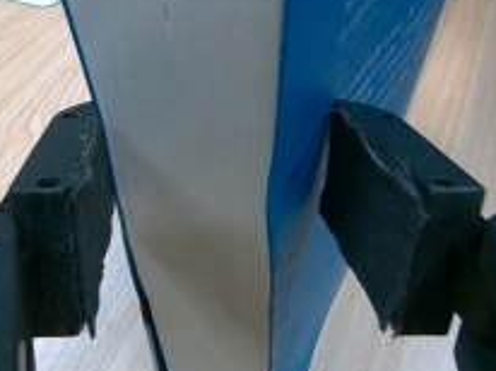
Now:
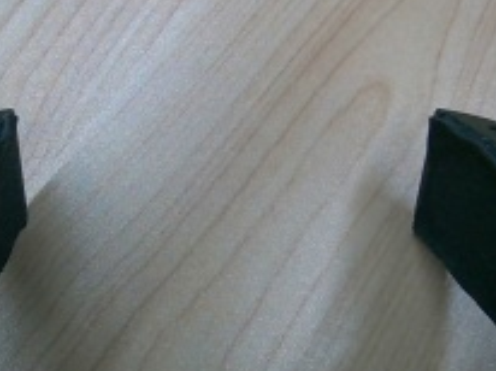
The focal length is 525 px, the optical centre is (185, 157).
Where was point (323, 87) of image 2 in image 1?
out of view
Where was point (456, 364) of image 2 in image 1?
out of view
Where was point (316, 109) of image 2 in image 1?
out of view
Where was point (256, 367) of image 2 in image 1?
out of view
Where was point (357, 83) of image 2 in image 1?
out of view
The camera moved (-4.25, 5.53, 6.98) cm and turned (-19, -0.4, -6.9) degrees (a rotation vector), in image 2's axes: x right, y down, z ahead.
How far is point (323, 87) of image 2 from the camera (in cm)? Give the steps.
Same point in image 1: out of view, so can't triangulate
Depth ≈ 11.6 cm
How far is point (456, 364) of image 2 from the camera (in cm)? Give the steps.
Same point in image 1: out of view, so can't triangulate
Depth ≈ 9.3 cm
